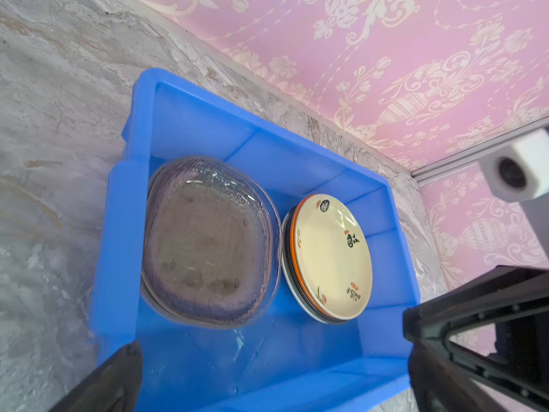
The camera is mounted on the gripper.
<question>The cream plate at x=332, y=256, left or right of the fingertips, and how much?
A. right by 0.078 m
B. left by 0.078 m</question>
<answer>A</answer>
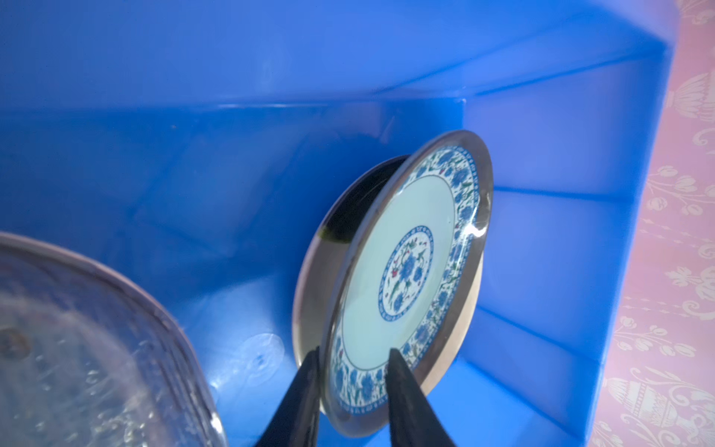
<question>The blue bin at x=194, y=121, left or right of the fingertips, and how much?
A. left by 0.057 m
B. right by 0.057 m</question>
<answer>A</answer>
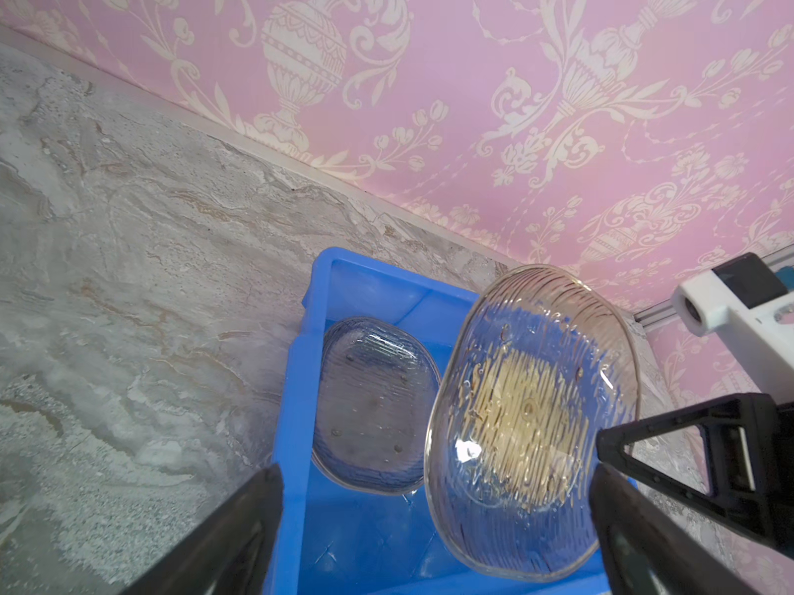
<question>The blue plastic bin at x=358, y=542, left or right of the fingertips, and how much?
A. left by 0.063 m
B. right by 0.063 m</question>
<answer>A</answer>
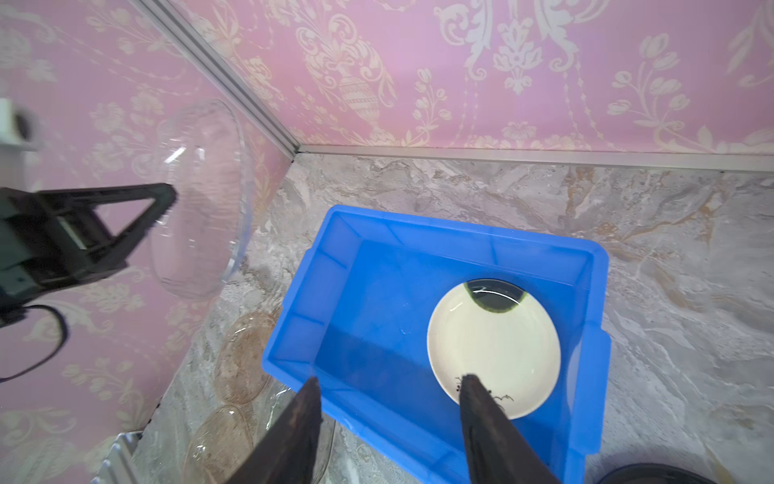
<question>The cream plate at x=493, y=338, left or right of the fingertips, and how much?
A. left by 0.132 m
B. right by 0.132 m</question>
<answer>B</answer>
